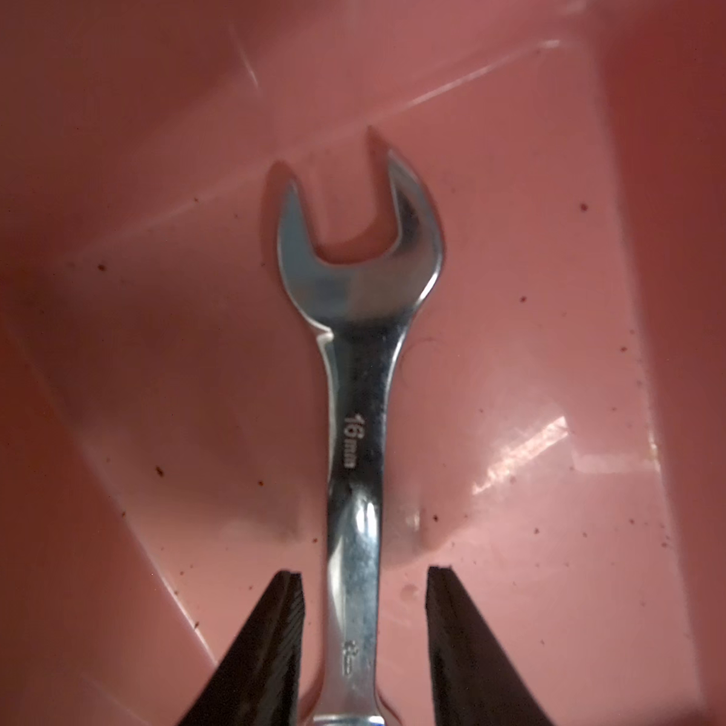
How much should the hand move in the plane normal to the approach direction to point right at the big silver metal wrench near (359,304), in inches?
It's 0.1 inches to the left and 2.3 inches up in the gripper's frame.
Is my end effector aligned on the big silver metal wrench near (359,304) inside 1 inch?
No
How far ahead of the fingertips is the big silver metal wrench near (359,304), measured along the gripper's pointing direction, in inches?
It's 0.7 inches.
